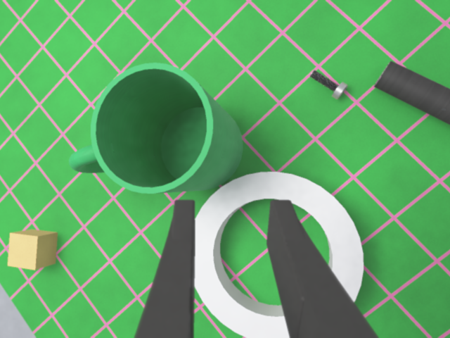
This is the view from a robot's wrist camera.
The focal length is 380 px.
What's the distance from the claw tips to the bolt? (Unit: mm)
175
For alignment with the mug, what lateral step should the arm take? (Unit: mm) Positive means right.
-39
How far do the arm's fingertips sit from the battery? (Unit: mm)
183
